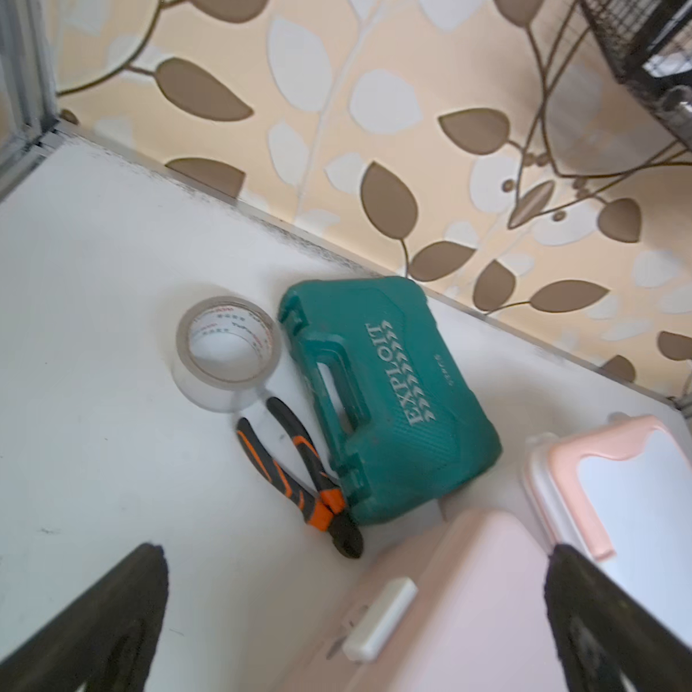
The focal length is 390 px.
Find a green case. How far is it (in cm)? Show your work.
Pixel: (422, 440)
Endpoints: (347, 280), (434, 498)
Size in pixels = sqrt((434 - 347)**2 + (498 - 280)**2) = 235 px
Physical size ~ 23.9 cm
Distance from the camera = focal length * physical size / size in pixels = 390 * 23.9 / 235 = 39.7 cm
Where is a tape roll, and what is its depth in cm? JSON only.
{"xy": [226, 342], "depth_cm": 40.8}
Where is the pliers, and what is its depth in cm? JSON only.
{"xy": [322, 508], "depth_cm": 34.7}
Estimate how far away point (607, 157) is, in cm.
47.1
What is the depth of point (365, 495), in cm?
34.3
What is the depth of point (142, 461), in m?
0.320
